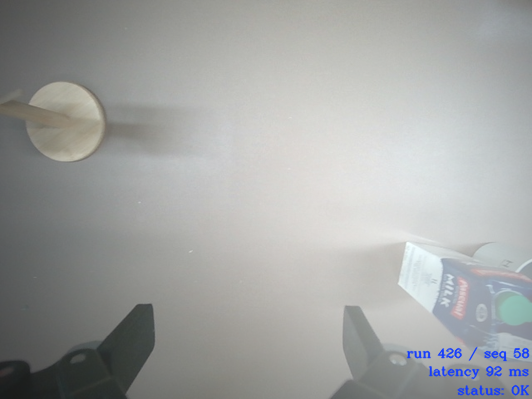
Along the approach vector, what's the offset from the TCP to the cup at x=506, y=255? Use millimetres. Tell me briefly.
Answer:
Approx. 273 millimeters.
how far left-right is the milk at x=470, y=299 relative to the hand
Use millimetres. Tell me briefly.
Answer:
Just about 226 millimeters right.
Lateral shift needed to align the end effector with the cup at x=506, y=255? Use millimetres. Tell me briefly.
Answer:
337 millimeters right.
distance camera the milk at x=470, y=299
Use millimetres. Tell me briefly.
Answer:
Maybe 342 millimeters.
